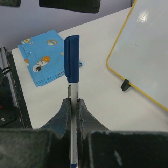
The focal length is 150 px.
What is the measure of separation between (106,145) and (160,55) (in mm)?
419

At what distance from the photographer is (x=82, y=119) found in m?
0.092

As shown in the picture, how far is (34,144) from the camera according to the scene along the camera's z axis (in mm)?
33

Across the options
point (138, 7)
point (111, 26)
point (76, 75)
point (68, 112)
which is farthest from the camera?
point (111, 26)

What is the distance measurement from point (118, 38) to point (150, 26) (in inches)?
3.95

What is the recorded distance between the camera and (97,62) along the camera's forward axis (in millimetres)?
565

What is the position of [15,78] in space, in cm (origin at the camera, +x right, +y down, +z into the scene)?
(-25.6, -1.9, 55.1)

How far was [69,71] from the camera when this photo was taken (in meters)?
0.130

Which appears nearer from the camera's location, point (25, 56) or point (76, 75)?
point (76, 75)

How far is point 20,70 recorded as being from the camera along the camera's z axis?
0.574 metres

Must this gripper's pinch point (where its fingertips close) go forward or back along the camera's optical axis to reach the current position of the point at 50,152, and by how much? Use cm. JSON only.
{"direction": "back", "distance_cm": 11.2}

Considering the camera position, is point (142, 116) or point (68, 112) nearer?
point (68, 112)

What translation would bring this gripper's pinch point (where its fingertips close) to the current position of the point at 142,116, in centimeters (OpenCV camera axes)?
(16.7, 7.1, 26.8)

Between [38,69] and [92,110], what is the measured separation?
10.25 inches

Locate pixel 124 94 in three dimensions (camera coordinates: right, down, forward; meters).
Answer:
(0.123, 0.033, 0.465)

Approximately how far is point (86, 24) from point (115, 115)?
496mm

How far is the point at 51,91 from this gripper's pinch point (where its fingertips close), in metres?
0.363

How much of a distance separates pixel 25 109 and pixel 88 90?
0.682ft

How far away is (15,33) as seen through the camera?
676 mm

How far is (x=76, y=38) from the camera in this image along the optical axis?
12.5 centimetres

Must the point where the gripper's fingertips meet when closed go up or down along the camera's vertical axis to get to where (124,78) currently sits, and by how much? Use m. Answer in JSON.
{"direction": "up", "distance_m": 0.033}

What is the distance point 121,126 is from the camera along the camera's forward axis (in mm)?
405

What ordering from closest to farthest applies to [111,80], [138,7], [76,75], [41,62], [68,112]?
[68,112]
[76,75]
[138,7]
[111,80]
[41,62]

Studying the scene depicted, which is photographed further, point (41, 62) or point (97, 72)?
point (41, 62)

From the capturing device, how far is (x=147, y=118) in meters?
0.411

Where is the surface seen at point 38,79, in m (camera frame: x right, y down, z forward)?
(-0.160, -0.017, 0.530)

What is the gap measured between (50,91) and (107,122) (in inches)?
8.25
